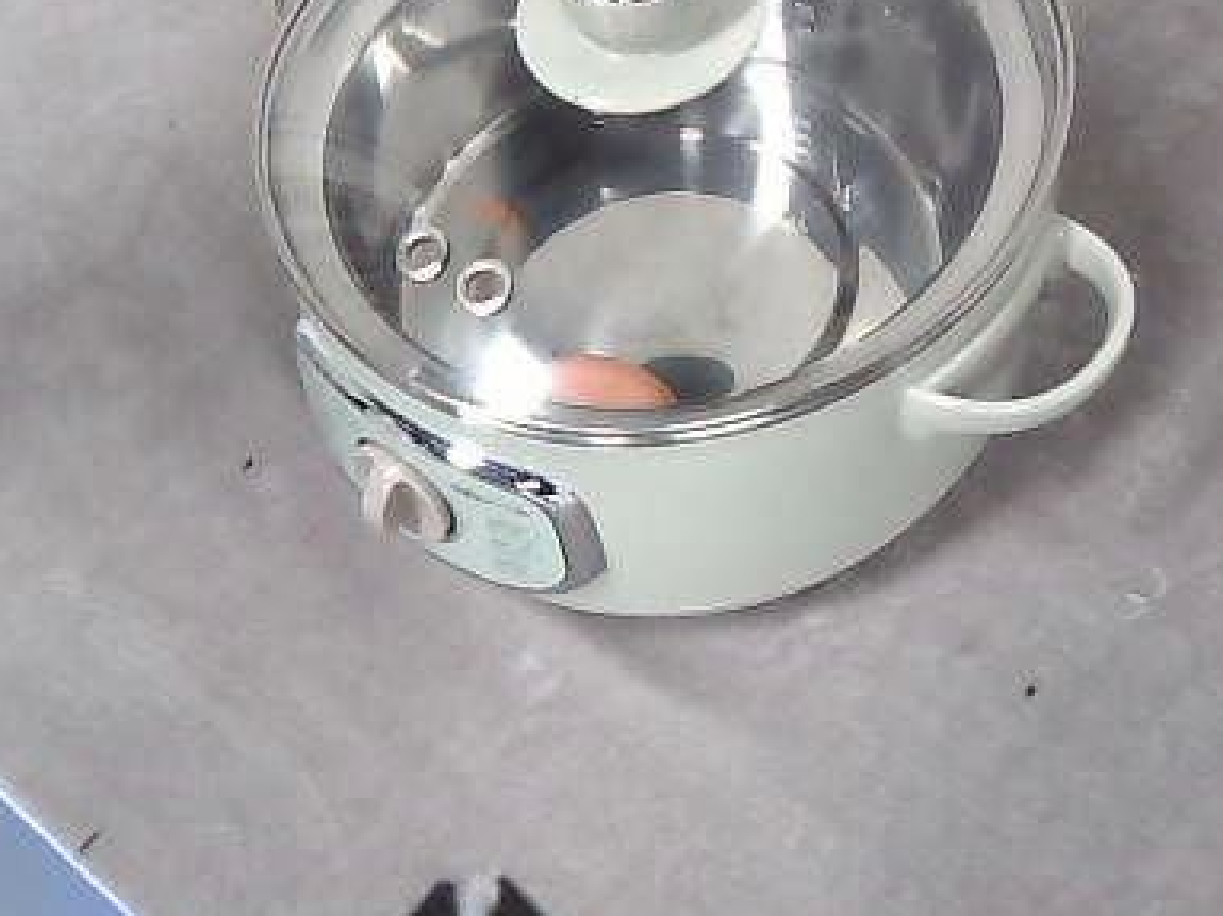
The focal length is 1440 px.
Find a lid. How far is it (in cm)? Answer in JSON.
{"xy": [637, 157], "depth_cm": 54.7}
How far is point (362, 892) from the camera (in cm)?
49.3
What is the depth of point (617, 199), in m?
0.553
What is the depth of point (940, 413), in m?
0.395
